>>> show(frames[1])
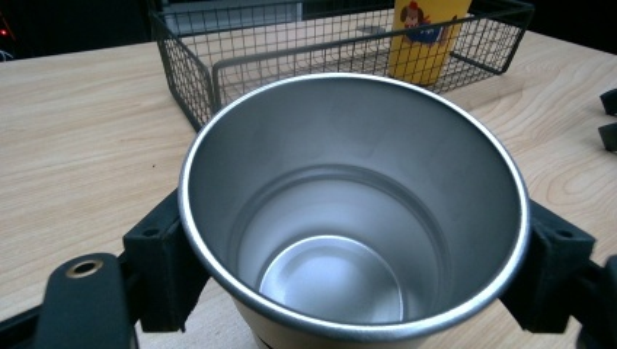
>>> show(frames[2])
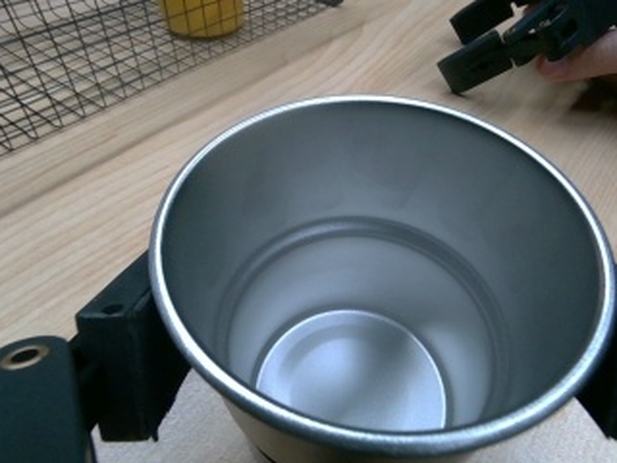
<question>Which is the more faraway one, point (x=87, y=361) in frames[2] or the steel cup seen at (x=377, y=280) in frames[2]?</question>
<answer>The steel cup seen at (x=377, y=280) in frames[2].</answer>
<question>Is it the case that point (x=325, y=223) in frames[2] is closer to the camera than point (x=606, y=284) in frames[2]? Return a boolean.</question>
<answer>False</answer>
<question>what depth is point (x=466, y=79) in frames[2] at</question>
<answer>25.3 cm.</answer>
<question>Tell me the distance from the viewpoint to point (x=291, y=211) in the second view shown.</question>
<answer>10.0 cm.</answer>
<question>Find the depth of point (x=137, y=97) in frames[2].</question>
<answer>25.4 cm.</answer>
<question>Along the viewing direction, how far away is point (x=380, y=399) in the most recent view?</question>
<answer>11.0 cm.</answer>
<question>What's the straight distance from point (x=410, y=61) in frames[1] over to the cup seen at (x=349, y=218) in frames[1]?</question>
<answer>26.4 cm.</answer>
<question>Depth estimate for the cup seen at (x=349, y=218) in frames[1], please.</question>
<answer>12.4 cm.</answer>
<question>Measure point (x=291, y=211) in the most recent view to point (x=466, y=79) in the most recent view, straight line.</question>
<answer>20.3 cm.</answer>
